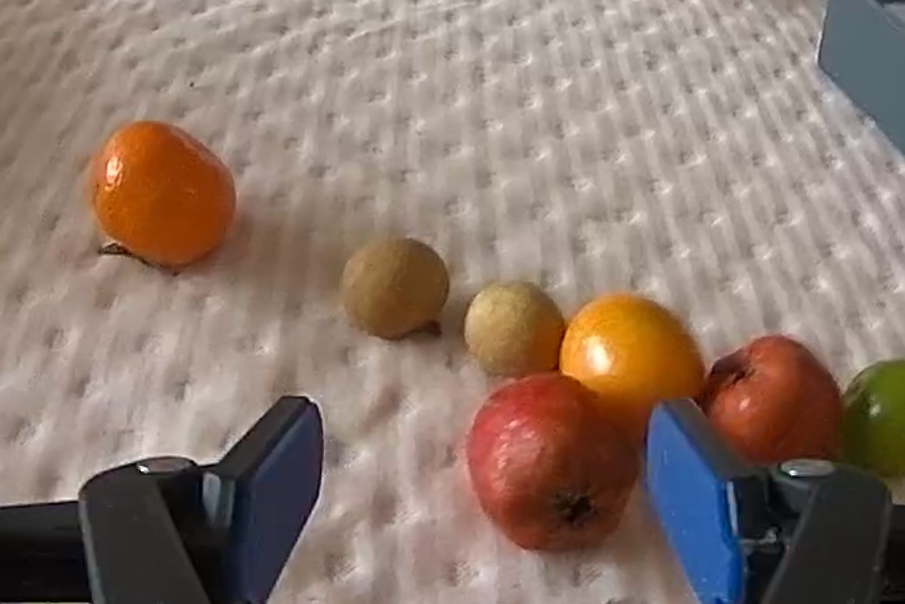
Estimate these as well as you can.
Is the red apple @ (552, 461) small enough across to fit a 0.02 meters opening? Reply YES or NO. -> NO
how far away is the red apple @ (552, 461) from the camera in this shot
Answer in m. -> 0.183
